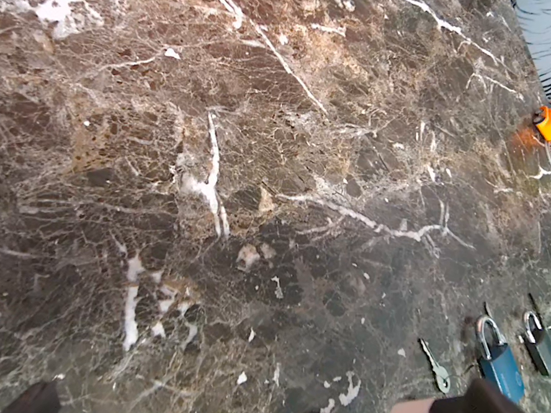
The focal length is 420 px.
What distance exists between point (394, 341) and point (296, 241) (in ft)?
0.333

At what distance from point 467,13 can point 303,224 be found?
1.465ft

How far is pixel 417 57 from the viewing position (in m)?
0.435

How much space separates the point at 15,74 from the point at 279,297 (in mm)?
176

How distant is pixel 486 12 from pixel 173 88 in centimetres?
55.4

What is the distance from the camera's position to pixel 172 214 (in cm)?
22.0

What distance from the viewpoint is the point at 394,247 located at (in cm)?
33.1

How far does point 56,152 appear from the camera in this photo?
0.625 ft

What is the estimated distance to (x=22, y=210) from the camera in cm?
17.6

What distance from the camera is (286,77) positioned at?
0.301 m

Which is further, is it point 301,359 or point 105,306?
point 301,359

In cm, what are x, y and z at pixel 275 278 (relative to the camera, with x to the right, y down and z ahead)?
(-0.1, 3.9, 25.2)

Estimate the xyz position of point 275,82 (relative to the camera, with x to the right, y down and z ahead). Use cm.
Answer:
(0.0, -8.4, 29.3)

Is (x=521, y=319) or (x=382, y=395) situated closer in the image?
(x=382, y=395)

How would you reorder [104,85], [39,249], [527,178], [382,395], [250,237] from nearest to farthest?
[39,249] → [104,85] → [250,237] → [382,395] → [527,178]

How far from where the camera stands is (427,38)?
46.0 centimetres

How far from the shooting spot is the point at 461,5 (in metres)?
0.546

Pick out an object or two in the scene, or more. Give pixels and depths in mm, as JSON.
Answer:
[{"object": "grey padlock", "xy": [540, 350], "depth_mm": 408}, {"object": "small key", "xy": [436, 368], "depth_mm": 322}]
